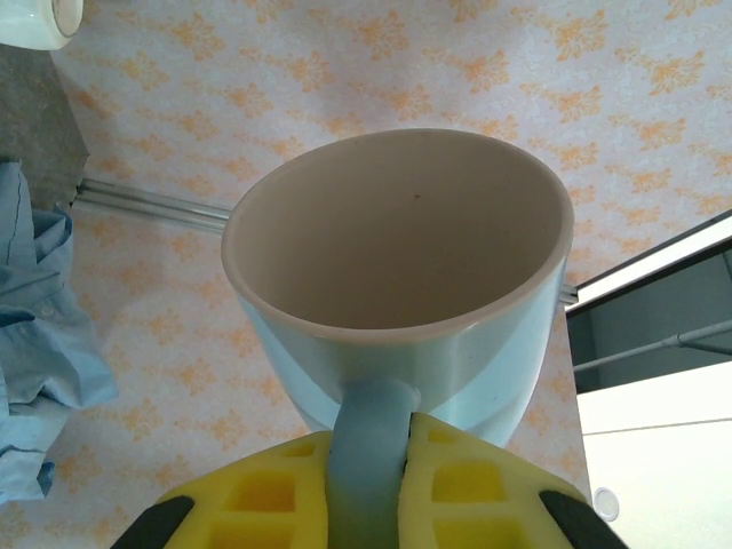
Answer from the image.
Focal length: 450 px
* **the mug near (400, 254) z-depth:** 14.9 centimeters
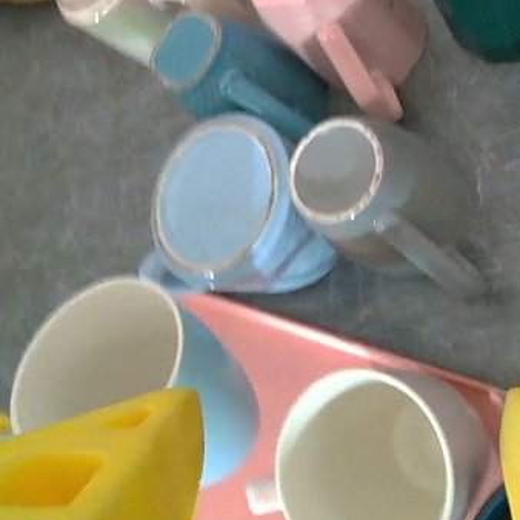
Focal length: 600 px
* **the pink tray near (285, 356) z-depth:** 39.0 centimeters
